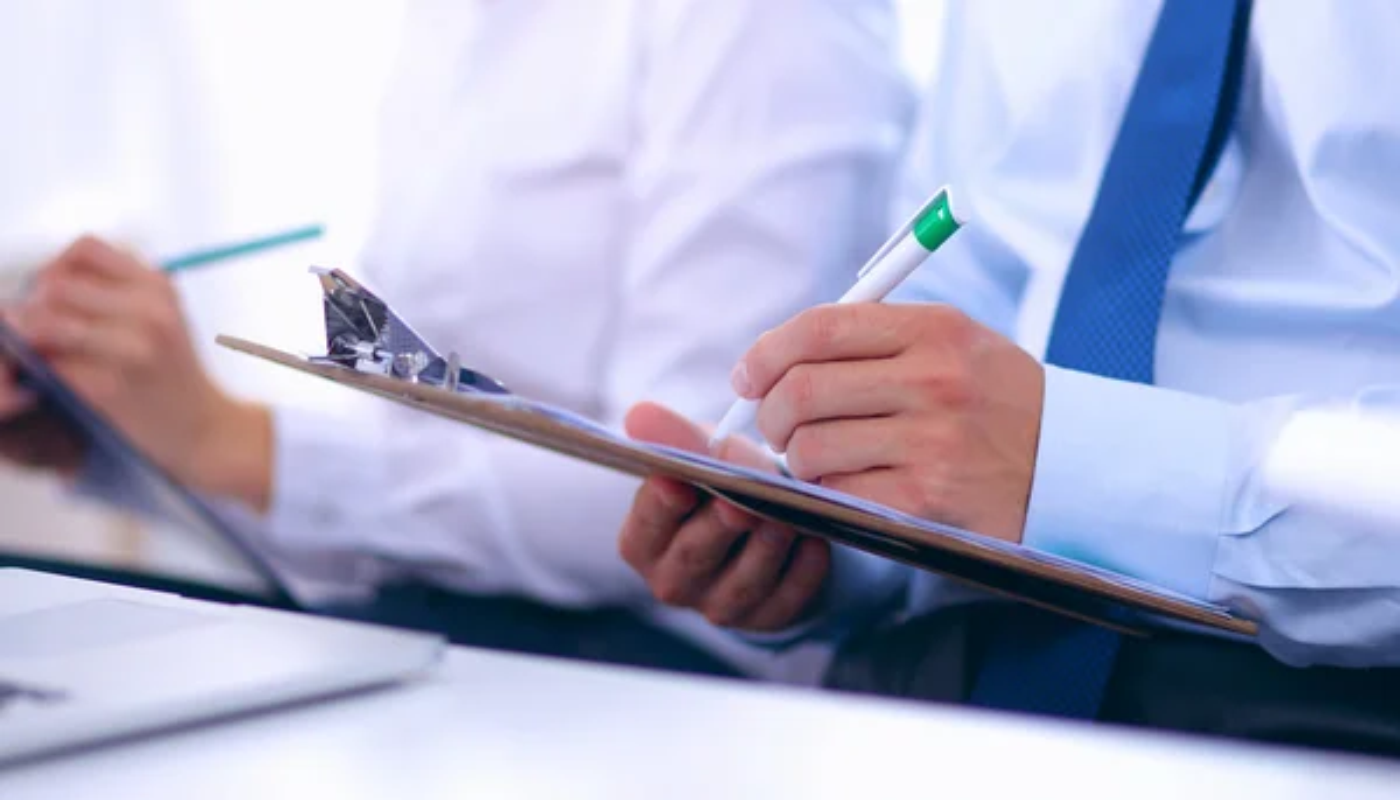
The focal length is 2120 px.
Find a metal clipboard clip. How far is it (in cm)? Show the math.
Location: (386, 341)
Endpoints: (311, 271), (509, 393)
Span in pixels = sqrt((509 - 311)^2 + (393 - 271)^2) = 233 px
Actual span ≈ 6.2 cm
Depth = focal length * actual span / span in pixels = 2120 * 6.2 / 233 = 56.4 cm
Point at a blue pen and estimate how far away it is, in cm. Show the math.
Location: (241, 248)
Endpoints: (162, 267), (323, 229)
Span in pixels = sqrt((323 - 162)^2 + (267 - 229)^2) = 165 px
Actual span ≈ 6.9 cm
Depth = focal length * actual span / span in pixels = 2120 * 6.9 / 165 = 88.7 cm
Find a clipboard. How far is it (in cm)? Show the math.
Location: (785, 502)
Endpoints: (218, 341), (1254, 635)
Span in pixels = sqrt((1254 - 218)^2 + (635 - 341)^2) = 1077 px
Actual span ≈ 27.4 cm
Depth = focal length * actual span / span in pixels = 2120 * 27.4 / 1077 = 53.9 cm
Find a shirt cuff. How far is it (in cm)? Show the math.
Location: (1132, 479)
Endpoints: (1046, 393), (1214, 558)
Span in pixels = sqrt((1214 - 1046)^2 + (558 - 393)^2) = 235 px
Actual span ≈ 7.5 cm
Depth = focal length * actual span / span in pixels = 2120 * 7.5 / 235 = 67.7 cm
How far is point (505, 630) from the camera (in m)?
0.913
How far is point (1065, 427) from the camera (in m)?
0.670
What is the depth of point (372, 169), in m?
1.054
